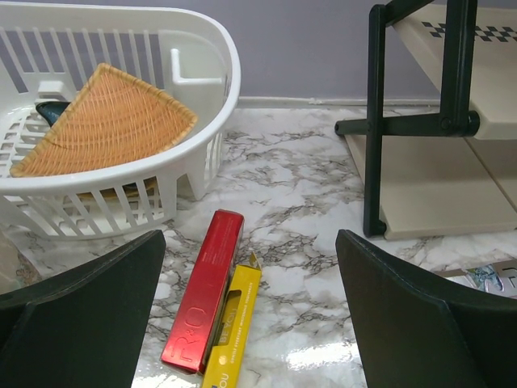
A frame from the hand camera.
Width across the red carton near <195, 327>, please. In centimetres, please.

4.2 cm.

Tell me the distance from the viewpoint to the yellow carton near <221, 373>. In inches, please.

12.4 in.

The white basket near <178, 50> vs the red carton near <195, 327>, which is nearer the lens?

The red carton.

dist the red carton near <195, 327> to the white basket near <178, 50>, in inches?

16.7 in.

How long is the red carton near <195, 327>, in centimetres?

18.5 cm.

